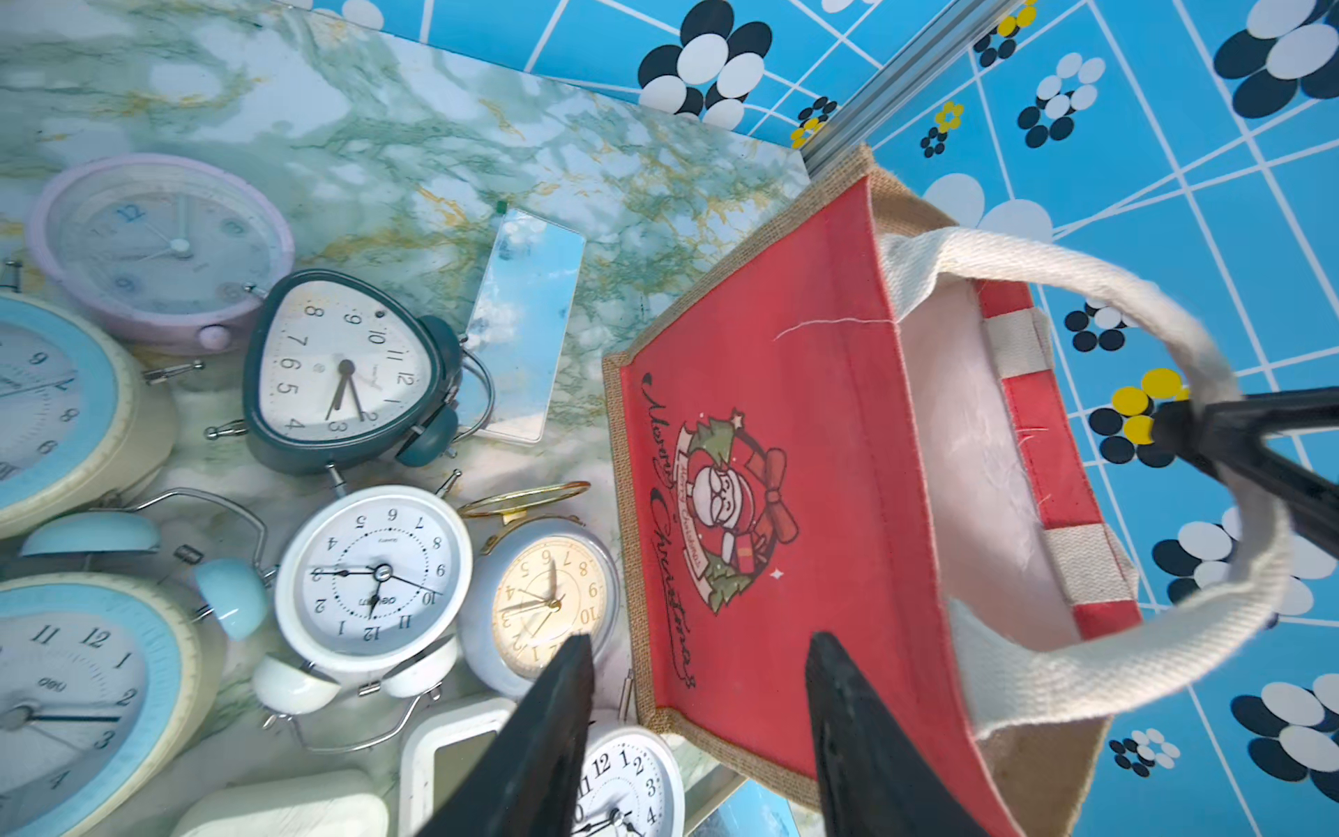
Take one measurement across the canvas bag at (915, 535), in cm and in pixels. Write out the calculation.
Physical size ≈ 24.6 cm
Edge pixels: (788, 796), (1056, 247)
Size in pixels = √((1056 - 788)² + (796 - 247)²) = 611 px
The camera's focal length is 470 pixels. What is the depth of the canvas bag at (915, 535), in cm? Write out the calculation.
Distance from the camera = focal length · physical size / size in pixels = 470 · 24.6 / 611 = 18.9 cm
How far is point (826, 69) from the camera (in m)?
0.57
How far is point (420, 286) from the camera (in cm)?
31.2
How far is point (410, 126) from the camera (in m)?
0.34
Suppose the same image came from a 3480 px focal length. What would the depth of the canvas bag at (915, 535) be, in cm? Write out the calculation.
Distance from the camera = focal length · physical size / size in pixels = 3480 · 24.6 / 611 = 140.1 cm
